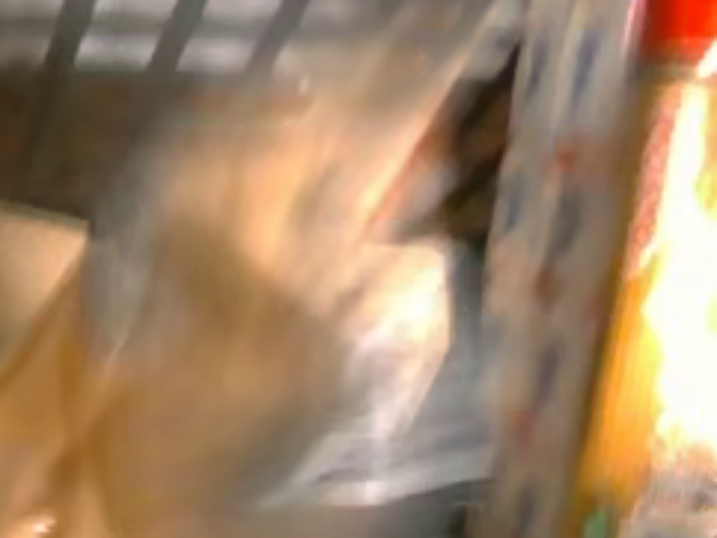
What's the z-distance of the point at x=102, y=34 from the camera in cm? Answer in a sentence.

The point at x=102, y=34 appears at a camera distance of 29.4 cm.

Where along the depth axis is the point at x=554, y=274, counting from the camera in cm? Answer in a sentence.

In camera coordinates, the point at x=554, y=274 has a depth of 36.2 cm.

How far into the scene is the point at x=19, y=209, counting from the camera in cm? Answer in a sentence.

From the viewpoint of this photo, the point at x=19, y=209 is 35.9 cm away.

